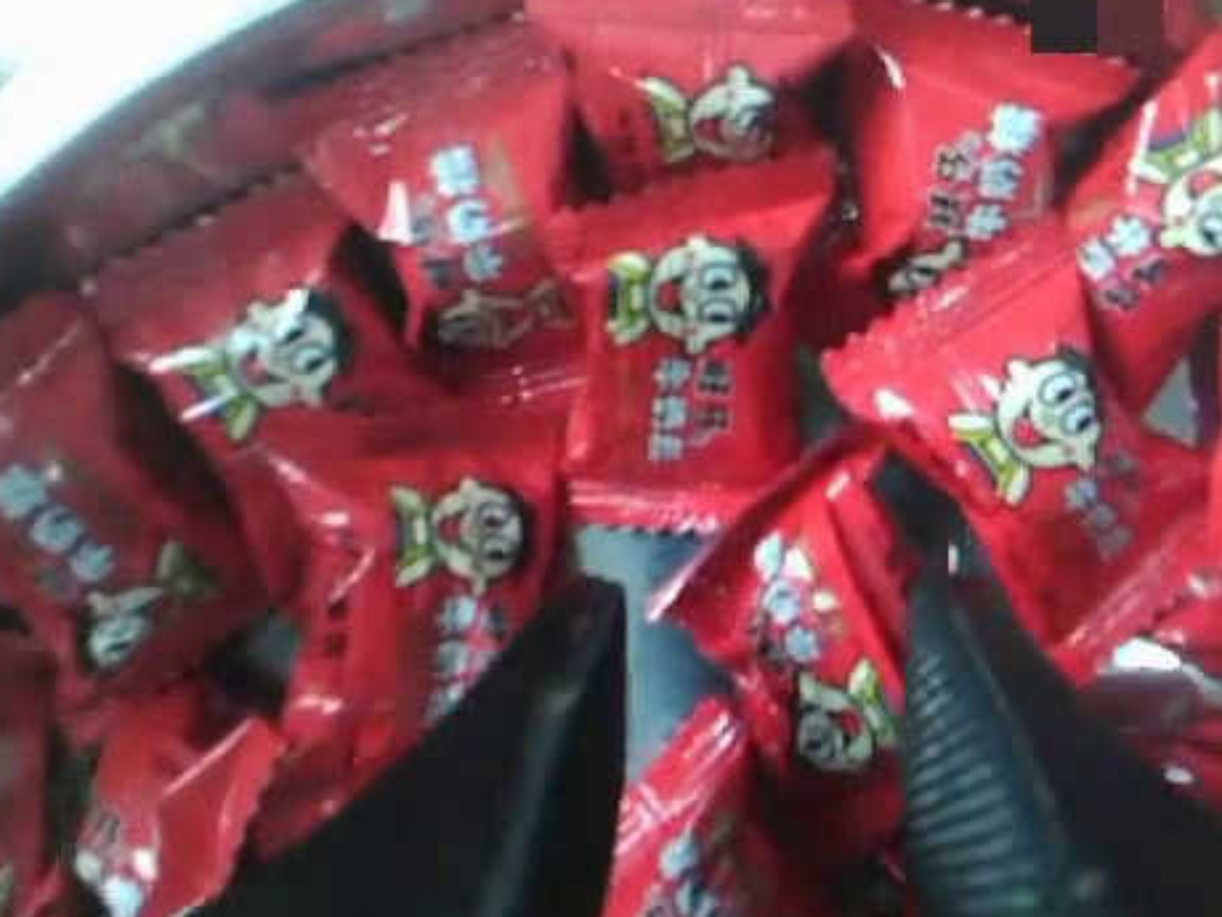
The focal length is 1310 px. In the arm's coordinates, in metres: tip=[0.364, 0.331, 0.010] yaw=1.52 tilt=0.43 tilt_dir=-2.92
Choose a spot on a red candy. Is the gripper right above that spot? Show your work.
Red candy: at (692, 62)
Going straight down, the gripper lands at: (778, 648)
Offset right in the image ≈ -0.008 m
Offset up in the image ≈ 0.057 m
Image right, in the arm's axes = (cos(yaw), sin(yaw)) = (cos(1.52), sin(1.52)) = (0.051, 0.999)
Image up, in the arm's axes = (-sin(yaw), cos(yaw)) = (-0.999, 0.051)
Move = offset right × image right + offset up × image up = -0.008 × (0.051, 0.999) + 0.057 × (-0.999, 0.051) = (-0.057, -0.005) m
Target = tip + move = (0.364, 0.331) + (-0.057, -0.005) = (0.307, 0.326) m
Distance to move = √((-0.057)² + (-0.005)²) = 0.057 m
Lined up (within 0.02 m)? 0.057 ≥ 0.02, so no
